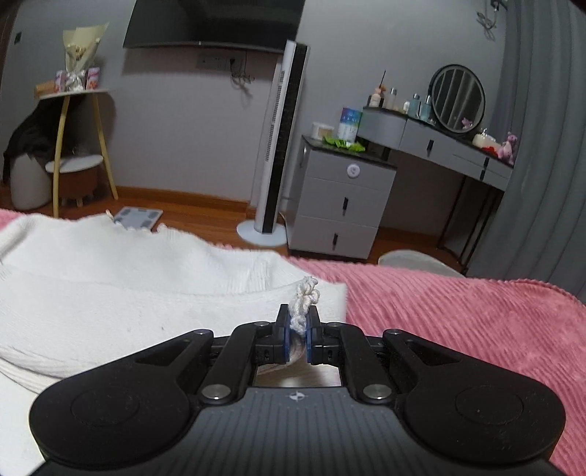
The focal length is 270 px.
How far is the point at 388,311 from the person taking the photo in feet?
0.839

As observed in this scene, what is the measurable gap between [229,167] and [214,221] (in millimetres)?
351

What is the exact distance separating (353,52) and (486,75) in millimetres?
1005

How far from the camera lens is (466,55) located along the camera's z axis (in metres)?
1.191

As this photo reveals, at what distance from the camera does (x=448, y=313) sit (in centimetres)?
26.7

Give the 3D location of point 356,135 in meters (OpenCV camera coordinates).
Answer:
(0.339, -0.610, 1.387)

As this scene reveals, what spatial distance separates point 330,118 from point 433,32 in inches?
36.80

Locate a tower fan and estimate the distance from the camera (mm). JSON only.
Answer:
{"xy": [282, 147], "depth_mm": 1246}

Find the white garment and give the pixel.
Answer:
(110, 293)

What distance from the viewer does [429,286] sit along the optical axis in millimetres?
311

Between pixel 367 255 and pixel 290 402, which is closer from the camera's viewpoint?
pixel 290 402

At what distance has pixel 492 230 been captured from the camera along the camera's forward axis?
1.337m

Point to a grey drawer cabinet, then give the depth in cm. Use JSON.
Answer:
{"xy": [341, 198], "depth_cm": 119.7}

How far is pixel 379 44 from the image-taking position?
1180 millimetres

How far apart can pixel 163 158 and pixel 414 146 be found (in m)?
1.418

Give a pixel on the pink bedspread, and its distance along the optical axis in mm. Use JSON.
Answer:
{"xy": [458, 330], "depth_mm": 247}

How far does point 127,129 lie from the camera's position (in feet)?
4.472

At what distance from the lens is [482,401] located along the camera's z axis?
1.72 inches

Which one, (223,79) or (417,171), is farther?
(417,171)

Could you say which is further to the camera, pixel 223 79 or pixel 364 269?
pixel 223 79

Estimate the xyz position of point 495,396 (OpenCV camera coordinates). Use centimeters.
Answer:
(4.7, 3.5, 4.4)

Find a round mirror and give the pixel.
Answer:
[458,99]
